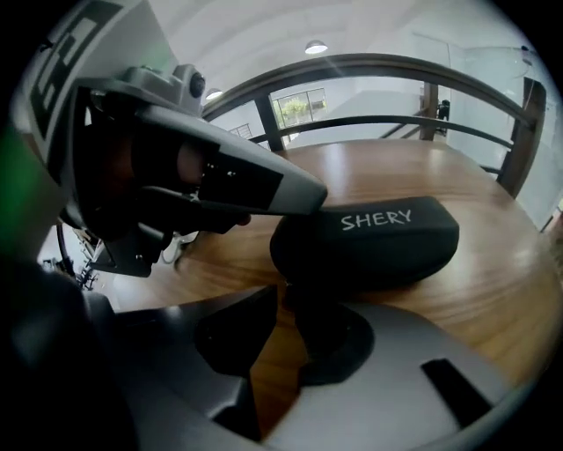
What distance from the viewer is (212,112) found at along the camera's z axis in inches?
17.47

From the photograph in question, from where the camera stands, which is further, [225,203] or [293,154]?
[293,154]

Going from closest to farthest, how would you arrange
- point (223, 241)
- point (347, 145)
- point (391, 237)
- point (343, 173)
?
point (391, 237), point (223, 241), point (343, 173), point (347, 145)

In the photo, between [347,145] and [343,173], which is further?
[347,145]

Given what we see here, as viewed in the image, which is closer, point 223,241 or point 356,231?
point 356,231

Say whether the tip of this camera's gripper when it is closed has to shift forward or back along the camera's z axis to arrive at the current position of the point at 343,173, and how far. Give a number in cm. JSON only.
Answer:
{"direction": "forward", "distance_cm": 12.1}

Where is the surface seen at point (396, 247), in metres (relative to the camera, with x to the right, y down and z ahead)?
(0.070, 0.016, 0.067)

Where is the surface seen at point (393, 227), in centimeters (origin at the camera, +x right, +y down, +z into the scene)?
(6.8, 0.3, 6.7)

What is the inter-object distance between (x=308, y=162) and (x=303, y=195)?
25.6 cm

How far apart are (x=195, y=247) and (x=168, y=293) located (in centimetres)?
8.3

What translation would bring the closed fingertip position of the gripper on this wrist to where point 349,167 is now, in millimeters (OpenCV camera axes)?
(139, -161, 130)

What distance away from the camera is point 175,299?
0.440 feet

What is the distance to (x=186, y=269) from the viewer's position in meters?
0.166

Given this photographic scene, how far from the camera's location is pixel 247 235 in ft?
0.588

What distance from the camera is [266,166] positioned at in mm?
65

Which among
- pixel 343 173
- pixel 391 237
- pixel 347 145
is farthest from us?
pixel 347 145

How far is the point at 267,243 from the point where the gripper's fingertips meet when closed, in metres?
0.060

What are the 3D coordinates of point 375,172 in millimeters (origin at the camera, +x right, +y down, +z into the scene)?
(167, -91, 205)

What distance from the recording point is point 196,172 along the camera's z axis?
0.062m

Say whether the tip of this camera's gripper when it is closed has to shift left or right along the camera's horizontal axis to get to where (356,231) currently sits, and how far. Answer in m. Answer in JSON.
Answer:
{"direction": "right", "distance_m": 0.052}

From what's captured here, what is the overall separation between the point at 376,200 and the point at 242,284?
197 millimetres

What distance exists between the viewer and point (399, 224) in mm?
67

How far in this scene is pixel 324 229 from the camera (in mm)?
86

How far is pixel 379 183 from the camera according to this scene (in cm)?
18.0

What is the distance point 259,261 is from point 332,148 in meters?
0.363

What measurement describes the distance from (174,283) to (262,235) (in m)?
0.153

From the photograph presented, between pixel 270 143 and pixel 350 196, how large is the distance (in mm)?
480
